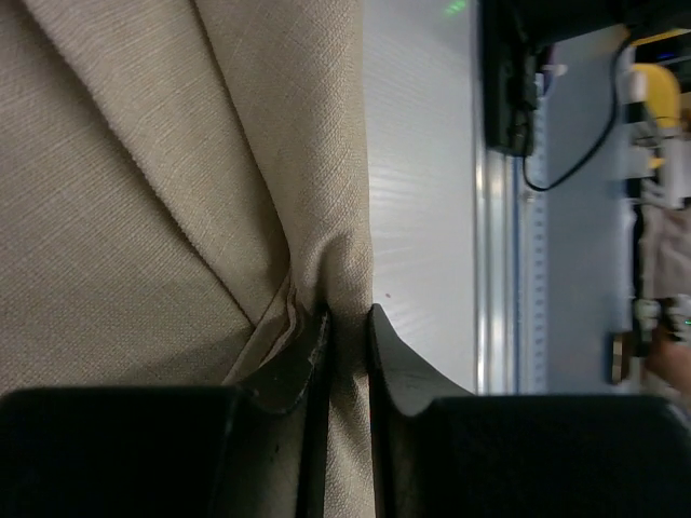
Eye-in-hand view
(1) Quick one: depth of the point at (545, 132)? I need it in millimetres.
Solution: 368 mm
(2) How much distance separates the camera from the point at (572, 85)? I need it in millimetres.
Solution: 435 mm
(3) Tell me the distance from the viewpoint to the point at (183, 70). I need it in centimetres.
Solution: 11.9 cm
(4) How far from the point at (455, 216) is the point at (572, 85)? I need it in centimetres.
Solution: 29.9 cm
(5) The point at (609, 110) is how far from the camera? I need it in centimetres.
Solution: 57.9 cm
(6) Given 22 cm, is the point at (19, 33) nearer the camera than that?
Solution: yes
